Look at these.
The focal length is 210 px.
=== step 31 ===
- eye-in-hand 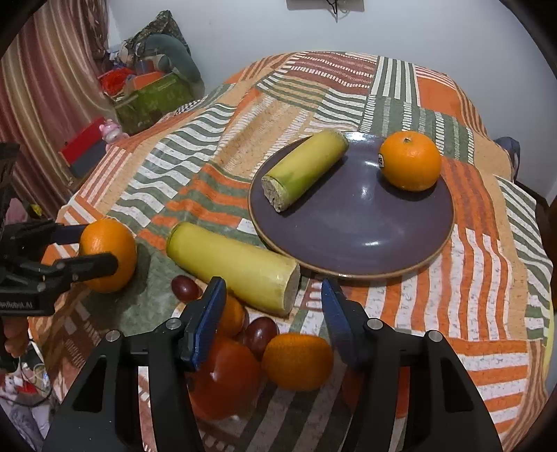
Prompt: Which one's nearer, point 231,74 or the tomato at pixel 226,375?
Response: tomato at pixel 226,375

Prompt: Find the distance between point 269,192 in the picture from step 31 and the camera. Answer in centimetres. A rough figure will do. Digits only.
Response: 19

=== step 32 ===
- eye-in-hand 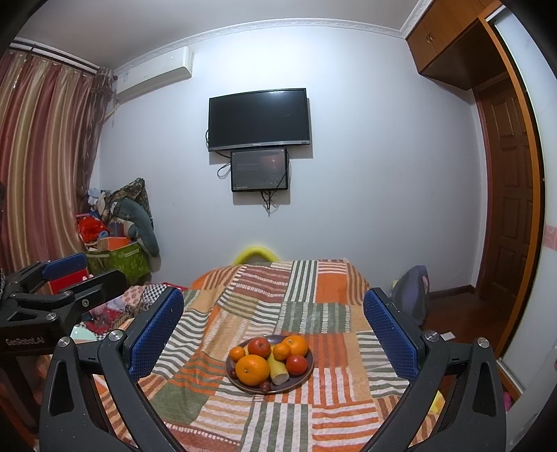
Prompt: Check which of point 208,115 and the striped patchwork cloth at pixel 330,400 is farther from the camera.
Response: point 208,115

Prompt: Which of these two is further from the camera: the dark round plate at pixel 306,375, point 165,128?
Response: point 165,128

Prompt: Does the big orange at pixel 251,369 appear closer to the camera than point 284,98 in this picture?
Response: yes

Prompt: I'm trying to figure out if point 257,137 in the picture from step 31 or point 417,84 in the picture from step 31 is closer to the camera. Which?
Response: point 257,137 in the picture from step 31

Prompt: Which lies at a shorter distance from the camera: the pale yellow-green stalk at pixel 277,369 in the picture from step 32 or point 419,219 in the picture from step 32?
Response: pale yellow-green stalk at pixel 277,369 in the picture from step 32

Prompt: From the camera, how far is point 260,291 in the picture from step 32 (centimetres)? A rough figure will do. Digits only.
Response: 73

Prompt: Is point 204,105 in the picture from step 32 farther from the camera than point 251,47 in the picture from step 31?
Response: yes

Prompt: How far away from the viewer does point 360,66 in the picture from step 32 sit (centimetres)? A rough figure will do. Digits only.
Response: 123

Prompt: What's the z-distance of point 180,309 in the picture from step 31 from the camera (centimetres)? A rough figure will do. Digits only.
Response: 14

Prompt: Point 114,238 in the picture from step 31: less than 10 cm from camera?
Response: no

